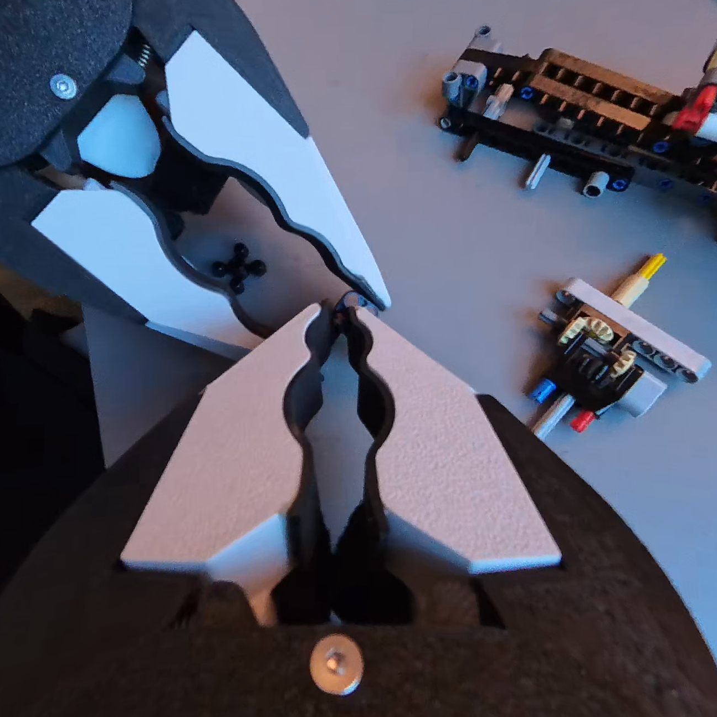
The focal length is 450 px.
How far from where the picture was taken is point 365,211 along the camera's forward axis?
20.1 centimetres

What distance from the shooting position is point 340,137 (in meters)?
0.217

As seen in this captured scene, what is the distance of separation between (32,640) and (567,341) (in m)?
0.165

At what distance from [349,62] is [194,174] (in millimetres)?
130

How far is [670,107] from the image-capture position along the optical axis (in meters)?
0.180

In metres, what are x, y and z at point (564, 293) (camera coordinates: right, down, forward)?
(0.080, -0.026, 0.176)

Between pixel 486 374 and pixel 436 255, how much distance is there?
0.056 meters

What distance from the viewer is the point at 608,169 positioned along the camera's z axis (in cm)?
18.9

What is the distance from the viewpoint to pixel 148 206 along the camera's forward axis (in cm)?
13.0

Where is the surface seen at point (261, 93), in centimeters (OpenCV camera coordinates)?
(-2.9, -7.8, 12.9)

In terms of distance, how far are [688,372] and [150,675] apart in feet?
0.590

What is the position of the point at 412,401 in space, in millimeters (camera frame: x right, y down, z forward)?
(11, 9, 94)

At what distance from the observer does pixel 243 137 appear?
0.430 feet

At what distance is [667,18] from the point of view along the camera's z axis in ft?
0.743

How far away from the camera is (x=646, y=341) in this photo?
161 millimetres

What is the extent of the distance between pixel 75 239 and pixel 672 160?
0.221 meters

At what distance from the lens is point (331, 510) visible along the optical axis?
0.520 feet
